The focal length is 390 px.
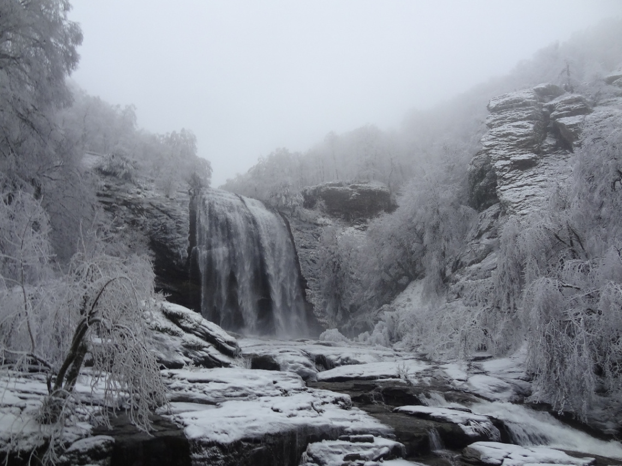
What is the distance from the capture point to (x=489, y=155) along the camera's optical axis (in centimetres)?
2059

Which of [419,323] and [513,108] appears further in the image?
[513,108]

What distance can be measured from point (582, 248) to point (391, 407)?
17.2ft

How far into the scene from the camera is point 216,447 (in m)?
4.77

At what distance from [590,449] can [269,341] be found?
11.2 m

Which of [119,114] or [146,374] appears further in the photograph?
[119,114]

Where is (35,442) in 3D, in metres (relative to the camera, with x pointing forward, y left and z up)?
(3.88, 2.73, -2.07)

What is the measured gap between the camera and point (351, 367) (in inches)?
413

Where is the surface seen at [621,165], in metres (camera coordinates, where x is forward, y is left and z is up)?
(8.30, -6.56, 1.42)

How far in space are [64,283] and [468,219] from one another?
18.8 meters

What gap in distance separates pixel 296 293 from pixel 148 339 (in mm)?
19227

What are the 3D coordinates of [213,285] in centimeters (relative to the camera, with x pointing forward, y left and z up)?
(2114, 524, -282)

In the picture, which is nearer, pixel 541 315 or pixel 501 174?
pixel 541 315

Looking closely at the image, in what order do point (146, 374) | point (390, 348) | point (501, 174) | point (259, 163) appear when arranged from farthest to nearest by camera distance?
1. point (259, 163)
2. point (501, 174)
3. point (390, 348)
4. point (146, 374)

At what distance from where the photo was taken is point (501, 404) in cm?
793

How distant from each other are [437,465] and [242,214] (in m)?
20.0

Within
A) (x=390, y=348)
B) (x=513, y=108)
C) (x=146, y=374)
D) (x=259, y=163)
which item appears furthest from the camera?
(x=259, y=163)

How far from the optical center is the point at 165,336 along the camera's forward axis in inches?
342

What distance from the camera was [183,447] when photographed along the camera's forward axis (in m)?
4.67

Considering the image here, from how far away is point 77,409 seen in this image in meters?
4.85

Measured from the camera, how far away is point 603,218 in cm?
830

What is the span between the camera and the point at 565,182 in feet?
33.8

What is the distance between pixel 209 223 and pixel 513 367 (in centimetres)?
1719
